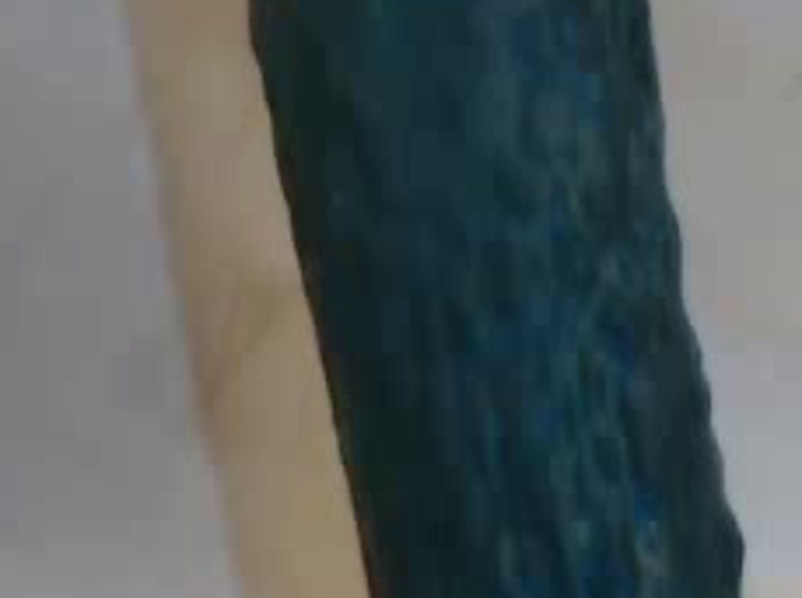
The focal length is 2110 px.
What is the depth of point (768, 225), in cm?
25.9
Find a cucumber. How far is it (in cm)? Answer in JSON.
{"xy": [502, 323], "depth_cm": 15.5}
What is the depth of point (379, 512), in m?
0.163
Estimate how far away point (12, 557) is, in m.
0.261
